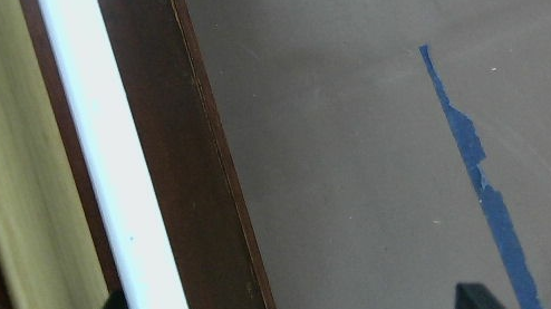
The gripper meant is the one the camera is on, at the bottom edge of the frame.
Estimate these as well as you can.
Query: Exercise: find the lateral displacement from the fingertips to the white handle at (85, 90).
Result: Left: 4.8 centimetres.
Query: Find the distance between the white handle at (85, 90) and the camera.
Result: About 11.0 centimetres.
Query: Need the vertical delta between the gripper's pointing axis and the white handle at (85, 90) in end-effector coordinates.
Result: Up: 6.7 centimetres.
